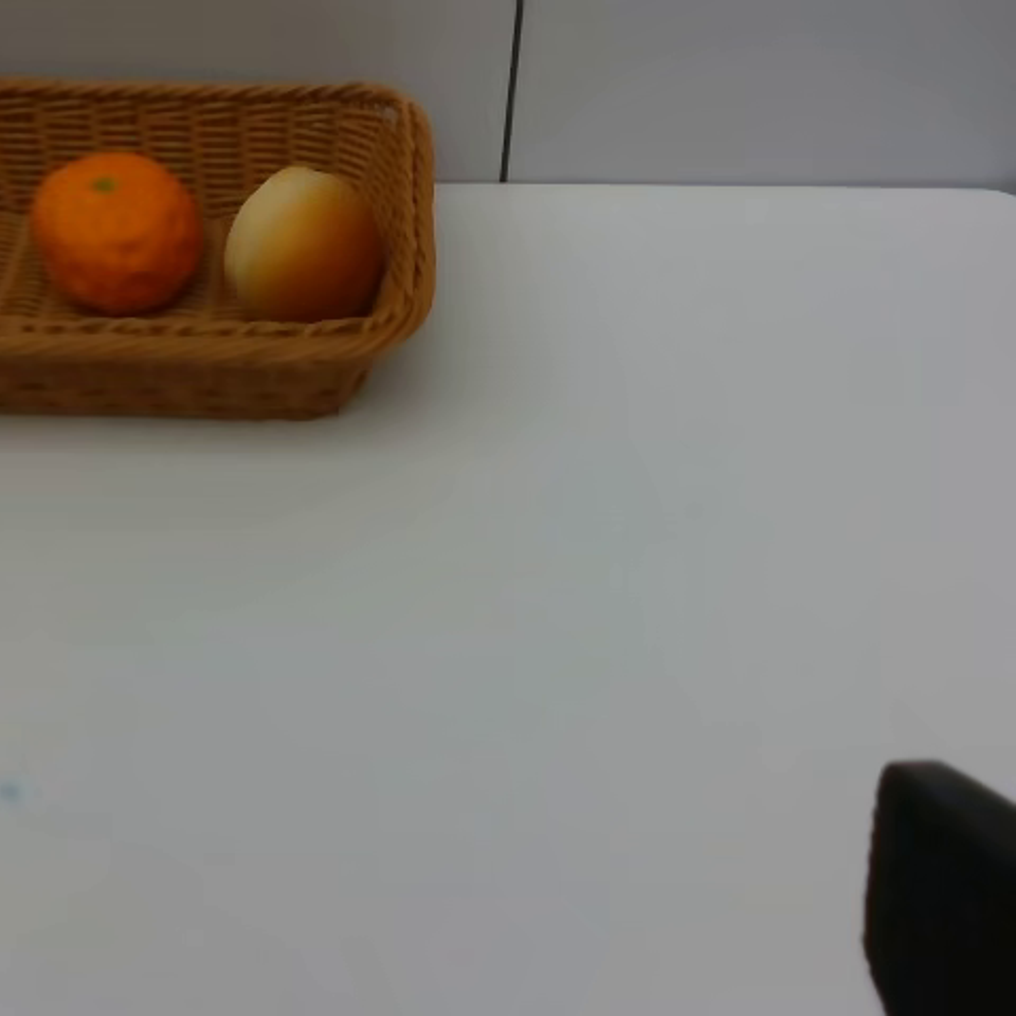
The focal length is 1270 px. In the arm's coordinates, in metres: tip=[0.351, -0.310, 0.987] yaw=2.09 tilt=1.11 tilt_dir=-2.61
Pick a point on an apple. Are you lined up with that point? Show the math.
Apple: pixel (301, 242)
Where the gripper would land, going straight down: below the image
Gap right in the image ≈ -0.024 m
Gap up in the image ≈ 0.373 m
Image right, in the arm's axes = (cos(yaw), sin(yaw)) = (cos(2.09), sin(2.09)) = (-0.496, 0.868)
Image up, in the arm's axes = (-sin(yaw), cos(yaw)) = (-0.868, -0.496)
Move = gap right · image right + gap up · image up = -0.024 · (-0.496, 0.868) + 0.373 · (-0.868, -0.496) = (-0.312, -0.206) m
New position = tip + move = (0.351, -0.310) + (-0.312, -0.206) = (0.039, -0.516) m
Distance to move = √((-0.312)² + (-0.206)²) = 0.374 m
Lined up (within 0.02 m)? 0.374 ≥ 0.02, so no
